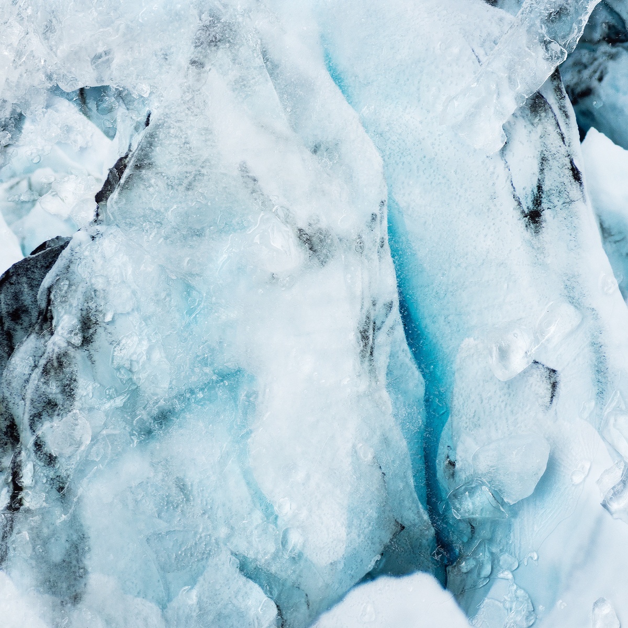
### Would a 6 centimetres slot accommodate the ice chunk located at (513, 464) widthwise? True or false?
false

### Give me the range from the camera to the ice chunk located at (513, 464). Reply in plain English.
The ice chunk located at (513, 464) sits about 127 centimetres away.

